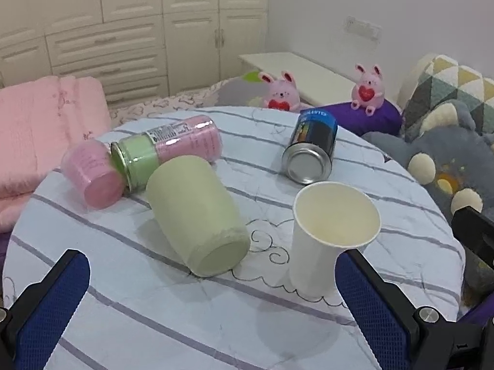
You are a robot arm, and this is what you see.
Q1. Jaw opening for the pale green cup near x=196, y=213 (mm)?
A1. 70

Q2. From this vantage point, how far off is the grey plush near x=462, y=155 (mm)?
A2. 589

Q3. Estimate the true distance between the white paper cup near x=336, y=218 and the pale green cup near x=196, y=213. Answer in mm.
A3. 121

